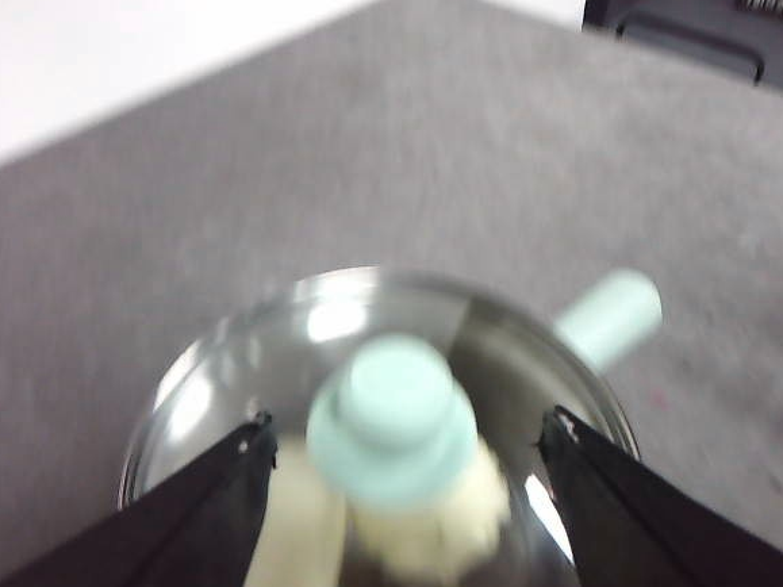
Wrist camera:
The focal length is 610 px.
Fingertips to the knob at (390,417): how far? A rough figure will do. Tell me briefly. Looks like 3 centimetres.
